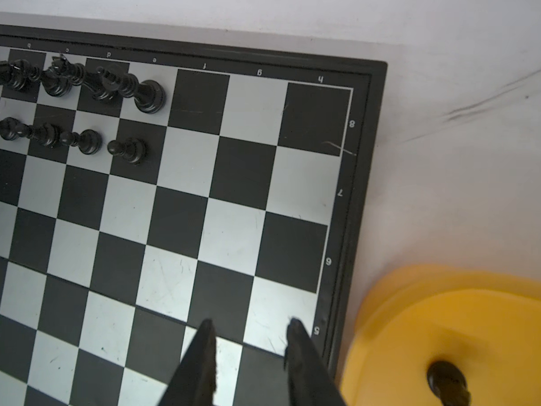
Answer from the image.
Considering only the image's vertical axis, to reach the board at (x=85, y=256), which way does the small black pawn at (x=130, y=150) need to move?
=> Down
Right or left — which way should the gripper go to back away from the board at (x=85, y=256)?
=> Right
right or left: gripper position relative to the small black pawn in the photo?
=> Right
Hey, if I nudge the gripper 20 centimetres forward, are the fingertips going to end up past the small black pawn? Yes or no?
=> Yes
